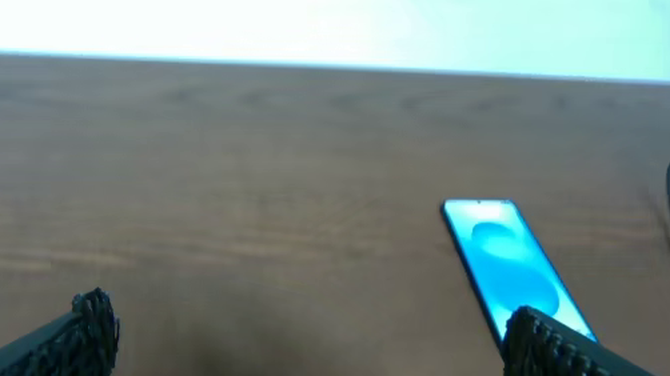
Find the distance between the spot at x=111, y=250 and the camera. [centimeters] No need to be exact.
33cm
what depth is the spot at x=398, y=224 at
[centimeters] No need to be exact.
40cm
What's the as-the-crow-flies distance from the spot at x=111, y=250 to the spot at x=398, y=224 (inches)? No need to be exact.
9in
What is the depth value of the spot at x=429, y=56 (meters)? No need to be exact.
0.64m
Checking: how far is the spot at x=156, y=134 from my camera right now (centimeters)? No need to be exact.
44cm
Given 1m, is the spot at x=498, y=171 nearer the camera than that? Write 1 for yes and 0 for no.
1
